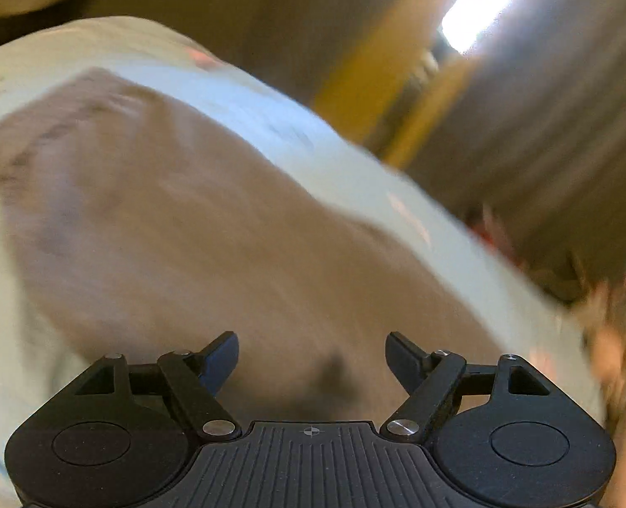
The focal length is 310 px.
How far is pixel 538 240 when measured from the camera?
1.282 metres

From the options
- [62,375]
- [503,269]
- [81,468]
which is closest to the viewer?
[81,468]

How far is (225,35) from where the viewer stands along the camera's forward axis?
2.821ft

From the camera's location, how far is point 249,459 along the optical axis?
0.051 m

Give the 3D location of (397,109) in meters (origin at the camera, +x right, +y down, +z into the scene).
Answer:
(0.286, -0.494, 0.974)

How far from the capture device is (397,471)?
0.154 feet

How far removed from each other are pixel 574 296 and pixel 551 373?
1.102 m

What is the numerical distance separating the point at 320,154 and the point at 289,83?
2.513 ft

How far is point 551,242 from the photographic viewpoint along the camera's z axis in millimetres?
1264

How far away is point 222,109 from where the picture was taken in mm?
317

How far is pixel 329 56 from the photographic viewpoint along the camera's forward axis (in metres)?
0.890

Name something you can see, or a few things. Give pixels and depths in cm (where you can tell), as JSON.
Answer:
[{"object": "bright window", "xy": [476, 16]}, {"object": "pants", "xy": [192, 236]}, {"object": "sheet", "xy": [309, 144], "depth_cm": 36.7}]

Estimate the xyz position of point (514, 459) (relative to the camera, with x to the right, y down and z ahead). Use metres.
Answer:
(0.041, 0.041, 0.043)

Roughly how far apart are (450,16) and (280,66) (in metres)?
0.596

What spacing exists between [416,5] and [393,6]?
7.4 cm

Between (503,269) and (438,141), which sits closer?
(503,269)

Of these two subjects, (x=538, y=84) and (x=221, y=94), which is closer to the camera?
(x=221, y=94)

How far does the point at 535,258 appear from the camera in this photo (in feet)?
4.444
